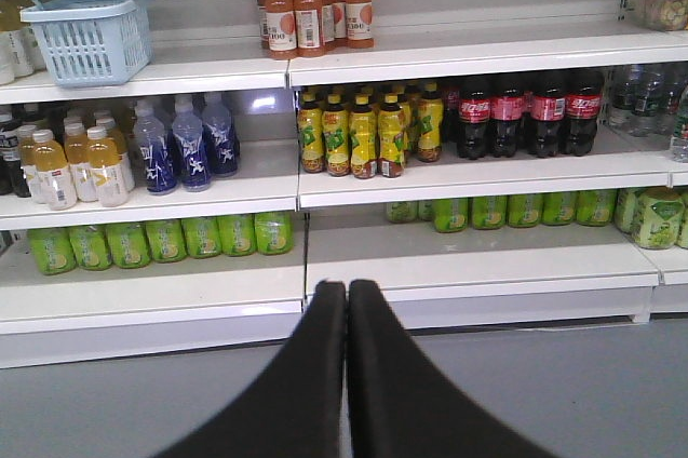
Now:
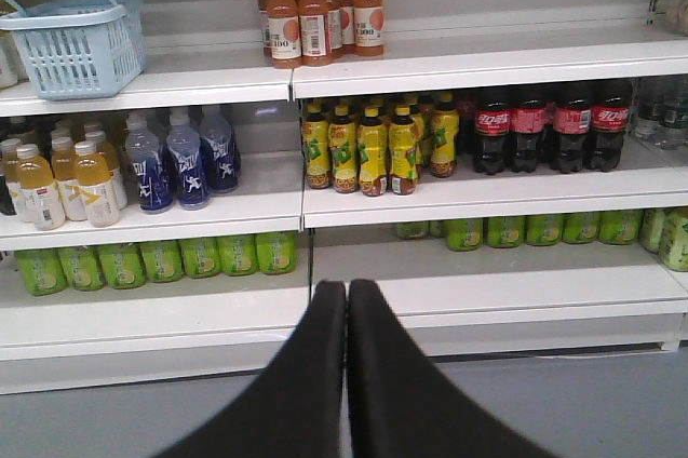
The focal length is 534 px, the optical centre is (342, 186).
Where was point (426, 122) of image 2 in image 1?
[413, 110]
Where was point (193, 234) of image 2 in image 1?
[196, 214]
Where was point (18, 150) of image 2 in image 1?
[34, 135]
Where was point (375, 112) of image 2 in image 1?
[365, 100]
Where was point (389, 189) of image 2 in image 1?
[378, 172]
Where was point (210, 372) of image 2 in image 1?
[212, 344]
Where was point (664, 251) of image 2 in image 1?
[635, 230]
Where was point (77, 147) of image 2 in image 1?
[89, 132]
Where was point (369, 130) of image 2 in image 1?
[360, 116]
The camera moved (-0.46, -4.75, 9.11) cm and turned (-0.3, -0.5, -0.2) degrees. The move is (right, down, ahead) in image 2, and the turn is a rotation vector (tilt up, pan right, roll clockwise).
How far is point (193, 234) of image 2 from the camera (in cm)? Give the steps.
Match in image 1: (196, 214)
Lens distortion: small
Without the rotation = (196, 214) rotated by (0.3, 0.5, 0.2) degrees = (201, 211)
Parallax in y = 211 − 234 = -23 px
Pixels from centre = 211 − 186 = 25 px
Depth = (focal length × move down − pixels from centre × move ahead) / parallax = (534 × (-4.75) − 25 × 9.11) / (-23) = (-2536.5 − 227.75) / (-23) = -2764.25 / (-23) = 120.2 cm
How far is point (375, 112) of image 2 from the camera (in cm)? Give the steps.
Match in image 1: (365, 100)
Lens distortion: small
Without the rotation = (365, 100) rotated by (0.3, 0.5, 0.2) degrees = (370, 97)
Parallax in y = 97 − 112 = -15 px
Pixels from centre = 97 − 186 = -89 px
Depth = (focal length × move down − pixels from centre × move ahead) / parallax = (534 × (-4.75) − (-89) × 9.11) / (-15) = (-2536.5 − (-810.79)) / (-15) = -1725.71 / (-15) = 115.0 cm
